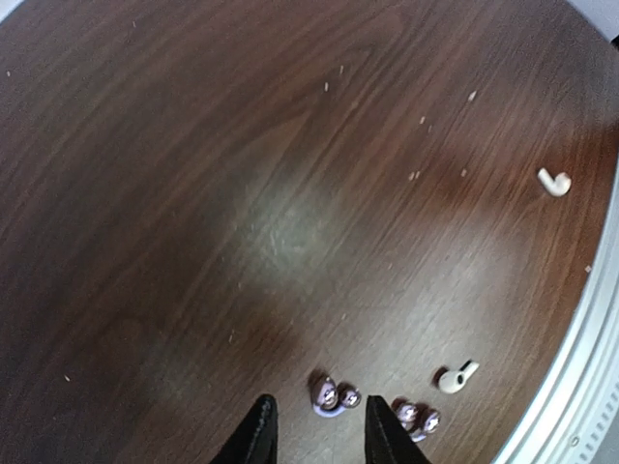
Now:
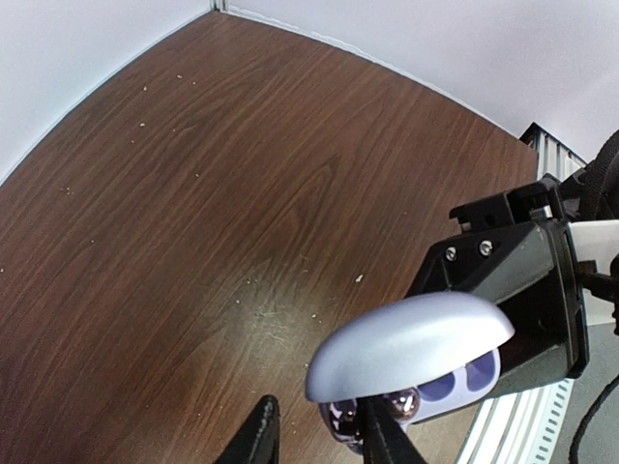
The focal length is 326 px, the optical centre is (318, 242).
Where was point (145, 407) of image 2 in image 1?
[170, 215]
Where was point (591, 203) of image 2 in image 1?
moved
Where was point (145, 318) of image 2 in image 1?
[192, 97]
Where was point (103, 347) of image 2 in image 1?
[123, 136]
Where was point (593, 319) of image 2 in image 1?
moved
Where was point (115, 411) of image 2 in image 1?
[123, 223]
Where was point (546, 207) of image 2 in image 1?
moved
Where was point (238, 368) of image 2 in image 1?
[319, 166]
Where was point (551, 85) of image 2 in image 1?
out of view
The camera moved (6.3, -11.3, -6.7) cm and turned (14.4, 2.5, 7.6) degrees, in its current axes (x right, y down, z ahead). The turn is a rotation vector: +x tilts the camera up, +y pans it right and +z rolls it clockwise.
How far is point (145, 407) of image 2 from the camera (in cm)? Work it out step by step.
In image 1: (170, 215)
Lens distortion: too large to triangulate
Estimated depth ≈ 25.4 cm
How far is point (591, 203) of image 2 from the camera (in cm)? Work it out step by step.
In image 1: it moved, so can't triangulate
Estimated depth ≈ 14.5 cm
